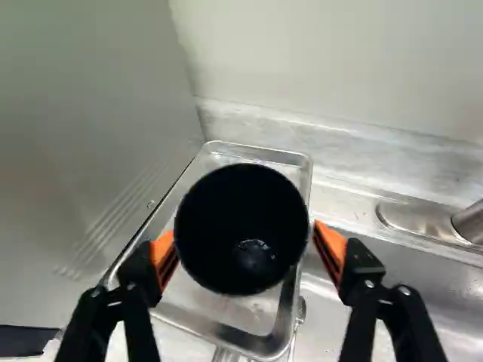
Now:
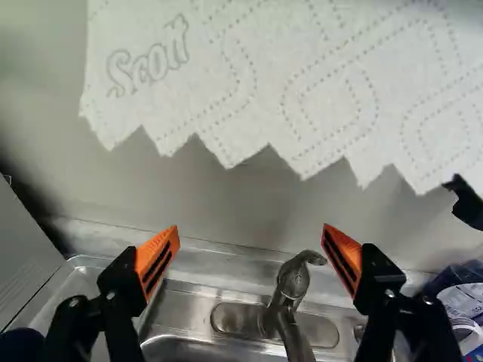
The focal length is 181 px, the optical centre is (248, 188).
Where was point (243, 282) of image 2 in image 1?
[406, 186]
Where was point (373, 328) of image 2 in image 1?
on the gripper
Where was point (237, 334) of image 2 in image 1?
[419, 235]
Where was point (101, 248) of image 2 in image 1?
[237, 134]
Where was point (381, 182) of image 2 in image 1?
out of view
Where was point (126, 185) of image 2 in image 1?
[297, 26]
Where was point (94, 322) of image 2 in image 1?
on the gripper
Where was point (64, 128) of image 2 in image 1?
out of view
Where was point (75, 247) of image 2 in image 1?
[209, 134]
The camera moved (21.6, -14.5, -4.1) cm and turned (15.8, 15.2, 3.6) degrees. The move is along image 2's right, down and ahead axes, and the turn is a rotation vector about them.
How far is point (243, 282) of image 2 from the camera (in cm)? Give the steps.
Match in image 1: (406, 186)
Lens distortion: small
With the camera's turn undone = (406, 186) rotated by (-15.8, -15.2, -3.6) degrees = (340, 226)
Parallax in x = 340 - 243 = 97 px
Pixels from centre = 340 - 248 = 92 px
Depth = (focal length · move right - pixels from centre · move ahead) / parallax = (181 · 21.6 - 92 · (-4.1)) / 97 = (3909.6 - (-377.2)) / 97 = 4286.8 / 97 = 44.2 cm
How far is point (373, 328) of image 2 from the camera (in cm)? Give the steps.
Match in image 1: it moves with the camera, so can't triangulate
Depth ≈ 8.7 cm
